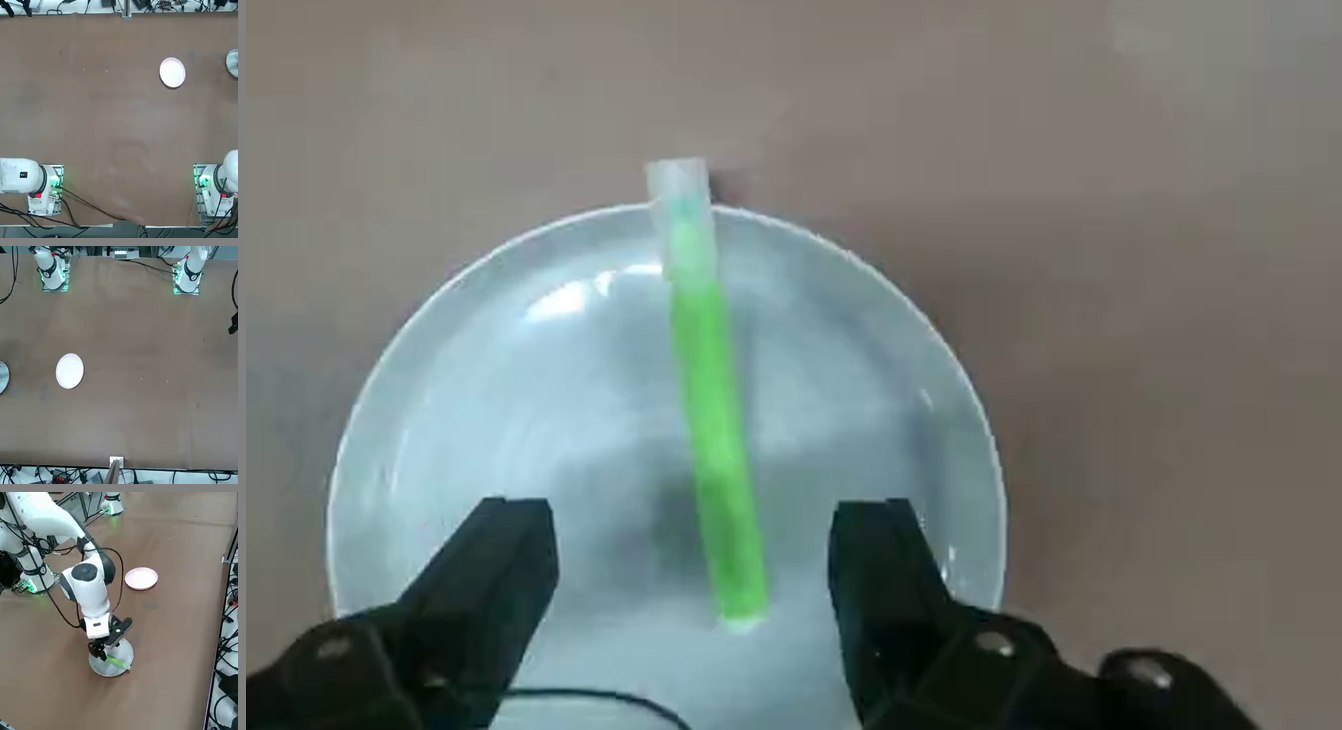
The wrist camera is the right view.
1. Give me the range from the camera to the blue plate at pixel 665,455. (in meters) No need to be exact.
Roughly 0.22 meters from the viewpoint.
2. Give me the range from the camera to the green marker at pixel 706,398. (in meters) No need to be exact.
Roughly 0.21 meters from the viewpoint.
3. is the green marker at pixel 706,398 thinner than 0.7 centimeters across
Nope.
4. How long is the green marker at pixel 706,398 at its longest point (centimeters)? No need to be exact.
14 centimeters.
